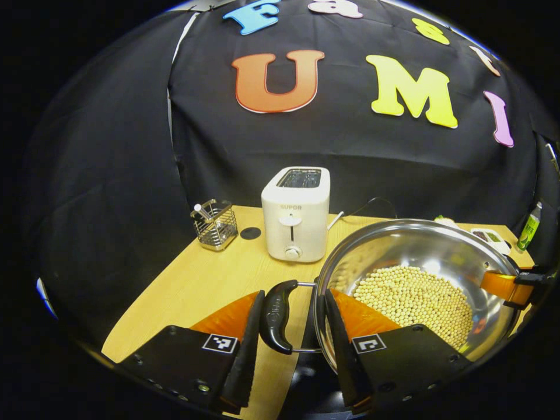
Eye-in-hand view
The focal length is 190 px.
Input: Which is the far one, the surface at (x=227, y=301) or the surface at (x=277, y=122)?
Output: the surface at (x=277, y=122)
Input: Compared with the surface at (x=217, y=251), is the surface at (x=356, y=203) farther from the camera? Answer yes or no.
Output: yes
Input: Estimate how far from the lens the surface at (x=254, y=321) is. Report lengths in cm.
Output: ~9.7 centimetres
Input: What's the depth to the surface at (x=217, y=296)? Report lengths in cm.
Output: ~26.9 centimetres
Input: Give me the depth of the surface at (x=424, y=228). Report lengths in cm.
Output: ~20.9 centimetres
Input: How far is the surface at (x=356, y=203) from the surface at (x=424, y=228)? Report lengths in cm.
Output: ~36.7 centimetres
